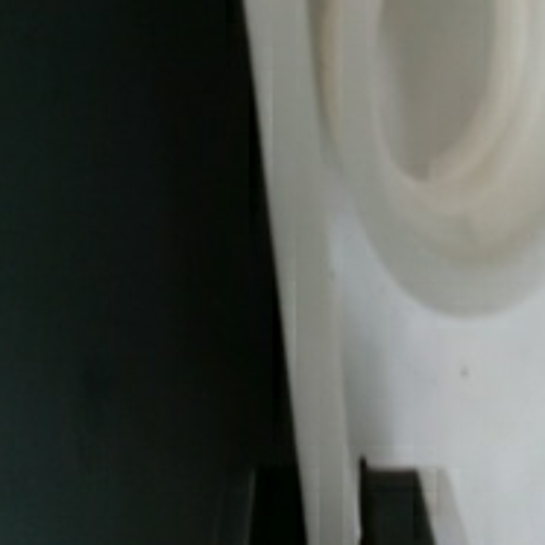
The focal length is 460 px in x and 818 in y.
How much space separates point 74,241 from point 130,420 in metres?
0.03

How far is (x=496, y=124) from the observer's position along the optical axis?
0.263 feet

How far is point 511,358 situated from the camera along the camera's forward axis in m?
0.09

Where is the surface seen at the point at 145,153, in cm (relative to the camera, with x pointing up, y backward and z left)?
(1.4, -9.9, 2.7)

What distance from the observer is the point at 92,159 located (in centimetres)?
10.0

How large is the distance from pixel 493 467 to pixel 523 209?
0.03 m

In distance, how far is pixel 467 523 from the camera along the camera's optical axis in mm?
110

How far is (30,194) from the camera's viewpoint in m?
0.10

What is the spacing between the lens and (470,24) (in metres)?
0.08

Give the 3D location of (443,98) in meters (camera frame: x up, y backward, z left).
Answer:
(0.019, -0.085, -0.032)

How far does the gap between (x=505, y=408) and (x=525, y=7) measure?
0.04m

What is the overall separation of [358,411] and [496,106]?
1.90 inches

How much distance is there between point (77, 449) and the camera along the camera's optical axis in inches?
4.46

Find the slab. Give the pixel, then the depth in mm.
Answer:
(467, 312), 100 mm

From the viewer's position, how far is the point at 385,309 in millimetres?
102
